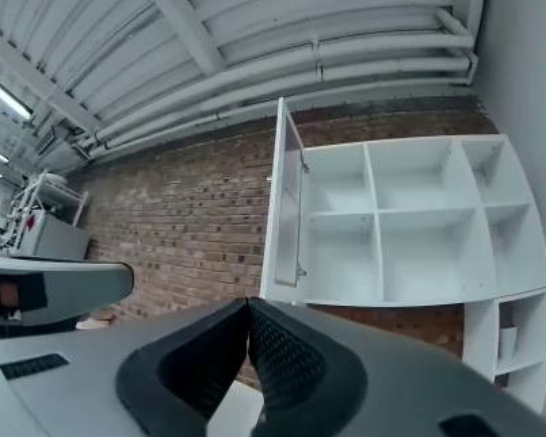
Is the distance from the camera to the spot at <350, 106> smaller than the distance from the camera to the cabinet door at <287, 203>? No.
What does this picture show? A wide-angle view past a gripper's dark fingers shows an open, mostly empty white cabinet against a brick wall, under a ceiling with exposed pipes.
Is the distance from the camera to the spot at <282, 111> smaller than the distance from the camera to the spot at <301, 11>? Yes.
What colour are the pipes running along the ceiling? White
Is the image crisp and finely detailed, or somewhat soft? Somewhat soft
